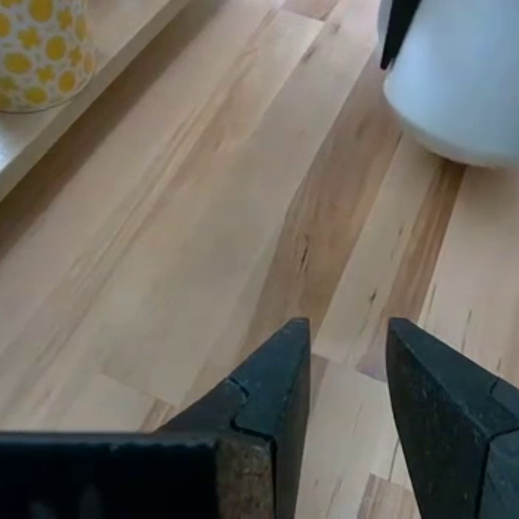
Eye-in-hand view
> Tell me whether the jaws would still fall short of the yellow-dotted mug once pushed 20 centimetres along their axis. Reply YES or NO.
NO
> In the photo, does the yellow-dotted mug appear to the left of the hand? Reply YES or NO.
YES
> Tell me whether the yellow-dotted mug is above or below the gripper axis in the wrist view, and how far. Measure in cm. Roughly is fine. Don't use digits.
up: eight centimetres
